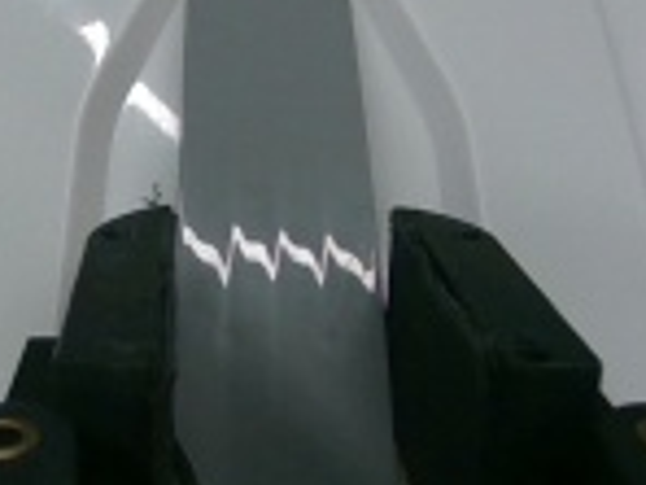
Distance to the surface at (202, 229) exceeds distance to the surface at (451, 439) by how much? By about 23 millimeters.
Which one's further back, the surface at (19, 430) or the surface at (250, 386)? It would be the surface at (250, 386).
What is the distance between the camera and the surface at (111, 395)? Somewhere near 72 millimeters.
